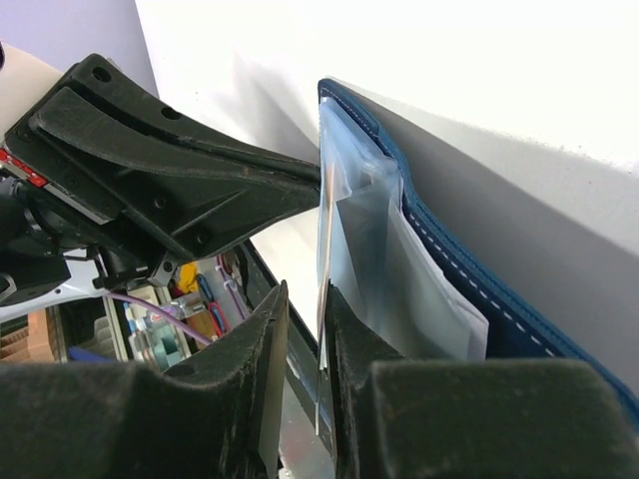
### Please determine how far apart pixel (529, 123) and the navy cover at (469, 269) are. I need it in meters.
0.041 meters

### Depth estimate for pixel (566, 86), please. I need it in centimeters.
8.4 centimeters

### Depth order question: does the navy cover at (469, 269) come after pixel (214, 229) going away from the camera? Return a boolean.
false

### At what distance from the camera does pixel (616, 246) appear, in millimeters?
86 millimeters

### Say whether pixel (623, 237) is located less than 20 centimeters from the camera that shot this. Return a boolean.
true

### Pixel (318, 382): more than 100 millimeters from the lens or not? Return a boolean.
true

